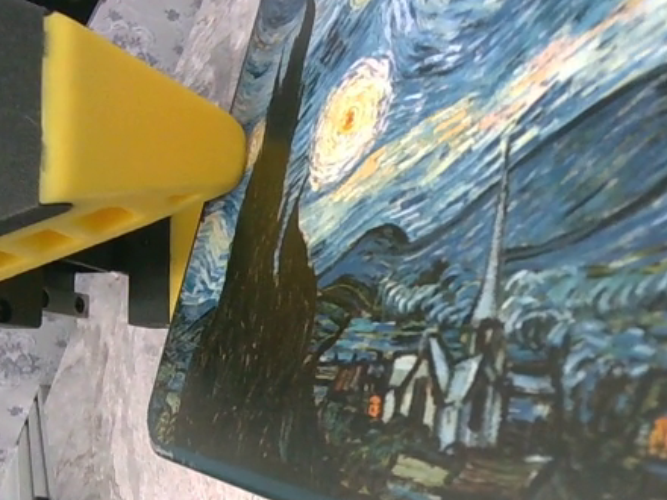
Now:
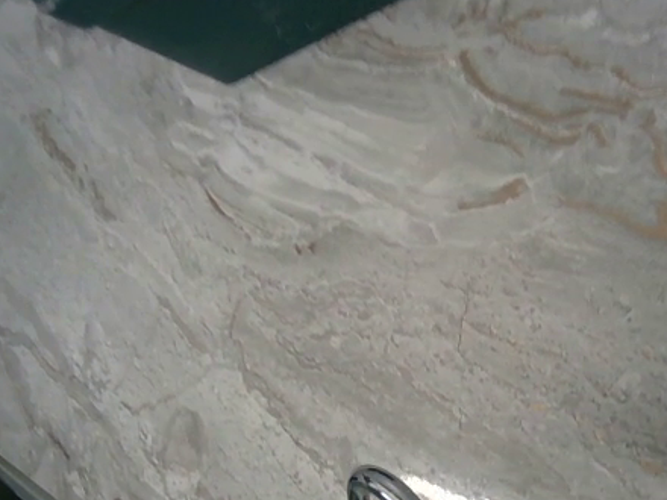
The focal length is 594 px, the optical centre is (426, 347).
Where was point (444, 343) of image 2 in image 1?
out of view
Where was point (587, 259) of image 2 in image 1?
out of view
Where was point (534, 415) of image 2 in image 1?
out of view
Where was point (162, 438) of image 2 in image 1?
out of view
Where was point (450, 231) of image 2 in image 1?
out of view
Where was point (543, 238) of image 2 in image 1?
out of view
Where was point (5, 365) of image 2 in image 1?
out of view
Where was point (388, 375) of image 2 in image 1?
out of view
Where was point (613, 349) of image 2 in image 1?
out of view
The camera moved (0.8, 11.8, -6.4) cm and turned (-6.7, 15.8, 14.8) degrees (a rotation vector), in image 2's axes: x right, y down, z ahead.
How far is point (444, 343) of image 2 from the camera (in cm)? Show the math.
Same point in image 1: out of view, so can't triangulate
Depth ≈ 19.4 cm
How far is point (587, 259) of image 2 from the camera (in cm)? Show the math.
Same point in image 1: out of view, so can't triangulate
Depth ≈ 16.8 cm
